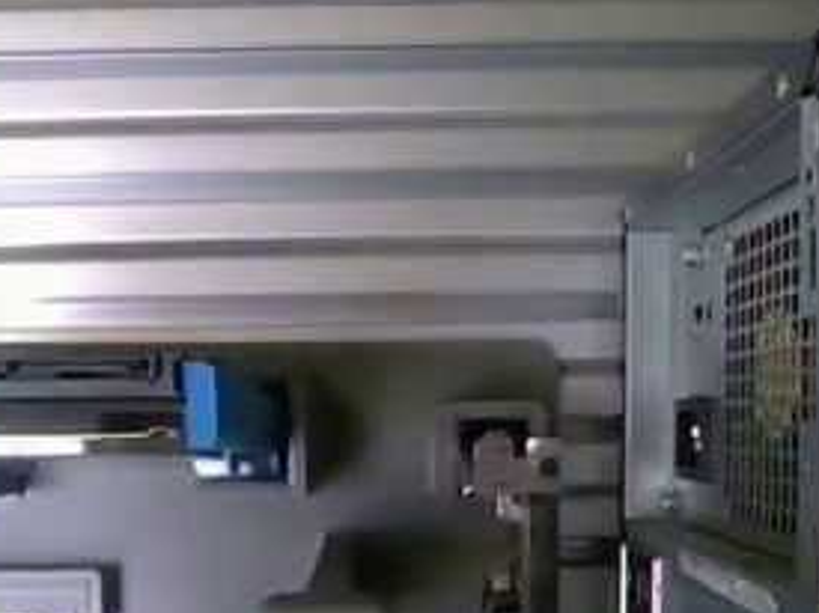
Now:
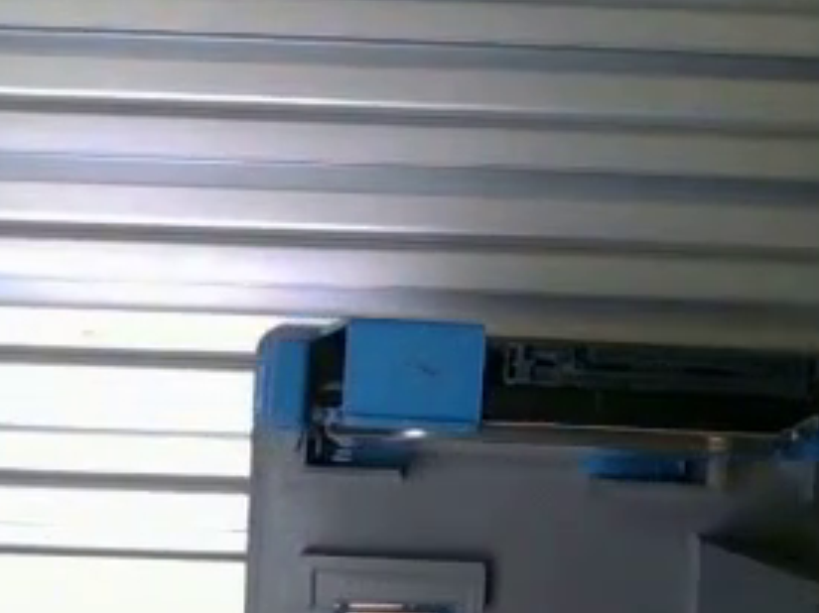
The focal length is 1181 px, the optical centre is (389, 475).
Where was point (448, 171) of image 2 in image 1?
[57, 180]
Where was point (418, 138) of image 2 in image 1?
[25, 149]
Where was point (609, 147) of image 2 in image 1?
[216, 147]
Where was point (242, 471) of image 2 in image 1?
out of view
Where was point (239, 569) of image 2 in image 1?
out of view
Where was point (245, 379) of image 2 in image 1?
out of view
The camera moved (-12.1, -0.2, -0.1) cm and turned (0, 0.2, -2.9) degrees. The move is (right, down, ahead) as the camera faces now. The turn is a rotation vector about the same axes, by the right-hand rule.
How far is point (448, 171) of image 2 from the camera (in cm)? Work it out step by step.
Same point in image 1: (57, 180)
Lens distortion: small
Corrected for the turn = (57, 180) rotated by (0, -0.2, 2.9) degrees = (68, 163)
Disparity in x = 68 - 448 = -380 px
Pixels from centre = 68 - 389 = -321 px
Depth = (focal length * move right - pixels from centre * move ahead) / disparity = (1181 * (-12.1) - (-321) * (-0.1)) / (-380) = (-14290.1 - 32.1) / (-380) = -14322.2 / (-380) = 37.7 cm
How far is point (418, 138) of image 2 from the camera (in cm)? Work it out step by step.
Same point in image 1: (25, 149)
Lens distortion: small
Corrected for the turn = (25, 149) rotated by (0, -0.2, 2.9) degrees = (37, 131)
Disparity in x = 37 - 418 = -381 px
Pixels from centre = 37 - 389 = -352 px
Depth = (focal length * move right - pixels from centre * move ahead) / disparity = (1181 * (-12.1) - (-352) * (-0.1)) / (-381) = (-14290.1 - 35.2) / (-381) = -14325.3 / (-381) = 37.6 cm
